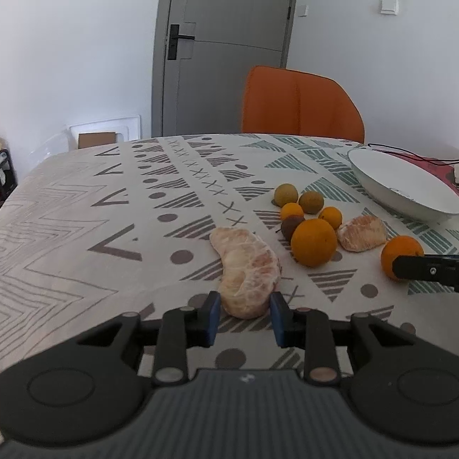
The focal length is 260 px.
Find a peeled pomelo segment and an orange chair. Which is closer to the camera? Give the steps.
Peeled pomelo segment: at (247, 268), depth ≈ 16.6 cm
Orange chair: at (299, 102), depth ≈ 78.3 cm
Depths: 16.6 < 78.3
Closer: peeled pomelo segment
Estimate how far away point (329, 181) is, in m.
0.35
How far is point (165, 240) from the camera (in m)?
0.21
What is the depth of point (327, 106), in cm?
80.0
